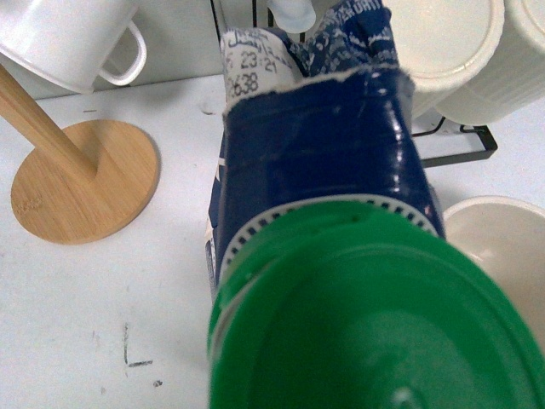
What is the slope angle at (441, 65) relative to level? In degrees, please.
27
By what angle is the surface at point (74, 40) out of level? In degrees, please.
86
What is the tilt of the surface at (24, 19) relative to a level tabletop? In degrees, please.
47
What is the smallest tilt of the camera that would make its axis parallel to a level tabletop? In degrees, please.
62
